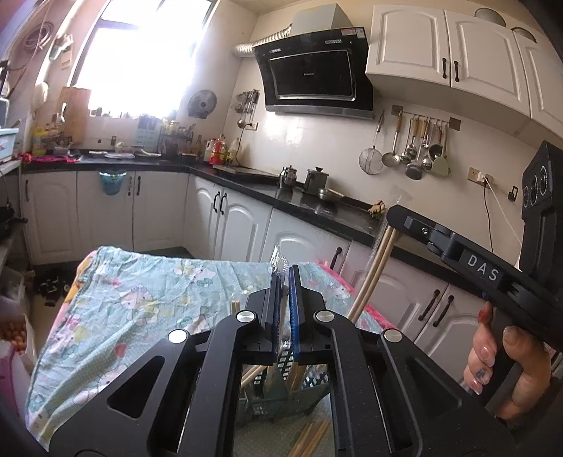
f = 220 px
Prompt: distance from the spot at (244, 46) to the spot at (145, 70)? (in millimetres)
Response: 982

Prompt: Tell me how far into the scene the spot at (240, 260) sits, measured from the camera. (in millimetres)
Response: 1154

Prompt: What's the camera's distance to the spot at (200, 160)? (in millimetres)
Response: 1772

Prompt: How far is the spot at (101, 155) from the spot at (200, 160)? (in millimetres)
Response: 893

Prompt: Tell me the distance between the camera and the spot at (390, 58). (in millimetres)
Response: 741

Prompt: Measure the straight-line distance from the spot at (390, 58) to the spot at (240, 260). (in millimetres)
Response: 1341

